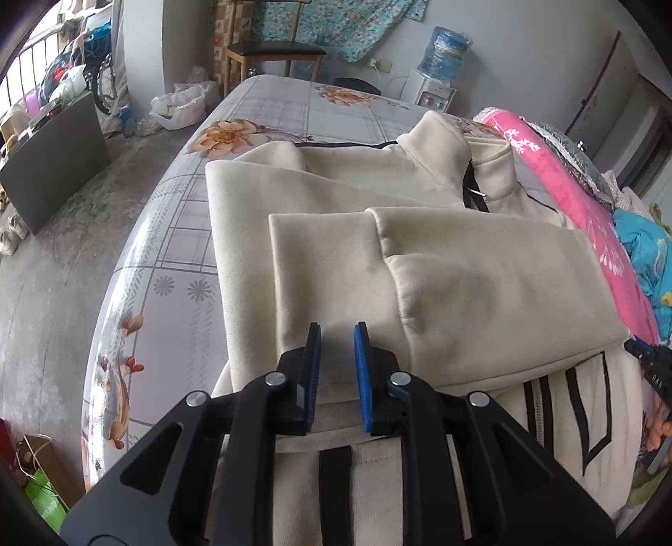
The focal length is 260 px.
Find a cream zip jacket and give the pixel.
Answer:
[336, 181]

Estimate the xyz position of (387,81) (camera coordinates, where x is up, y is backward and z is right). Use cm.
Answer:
(129.8, -144.0, 34.8)

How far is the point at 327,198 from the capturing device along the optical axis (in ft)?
0.616

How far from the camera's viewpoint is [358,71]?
53.91 inches

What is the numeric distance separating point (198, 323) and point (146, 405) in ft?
0.199

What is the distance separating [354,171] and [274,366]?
7.32 inches

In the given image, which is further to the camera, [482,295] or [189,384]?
[482,295]

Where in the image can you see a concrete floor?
(55, 261)

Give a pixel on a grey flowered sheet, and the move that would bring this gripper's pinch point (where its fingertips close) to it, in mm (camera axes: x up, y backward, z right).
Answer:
[177, 252], offset (45, -22, -110)

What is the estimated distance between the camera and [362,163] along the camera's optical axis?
0.769 ft

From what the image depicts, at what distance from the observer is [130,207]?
0.714 meters

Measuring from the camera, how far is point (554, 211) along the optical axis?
297mm

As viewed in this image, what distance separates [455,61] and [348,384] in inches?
73.18

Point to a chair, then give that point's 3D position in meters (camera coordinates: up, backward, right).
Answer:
(273, 51), at (0.927, -0.793, -0.272)

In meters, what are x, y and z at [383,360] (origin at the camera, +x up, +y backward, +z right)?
(-0.035, -0.091, 0.017)

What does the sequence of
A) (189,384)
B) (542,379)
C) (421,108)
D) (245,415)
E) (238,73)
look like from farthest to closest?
1. (238,73)
2. (421,108)
3. (542,379)
4. (189,384)
5. (245,415)

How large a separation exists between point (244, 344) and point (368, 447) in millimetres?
83

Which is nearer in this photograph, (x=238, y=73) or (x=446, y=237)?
(x=446, y=237)

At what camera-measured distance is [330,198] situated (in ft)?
0.620

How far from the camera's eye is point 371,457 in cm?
10.6

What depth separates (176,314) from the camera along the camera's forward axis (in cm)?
13.1
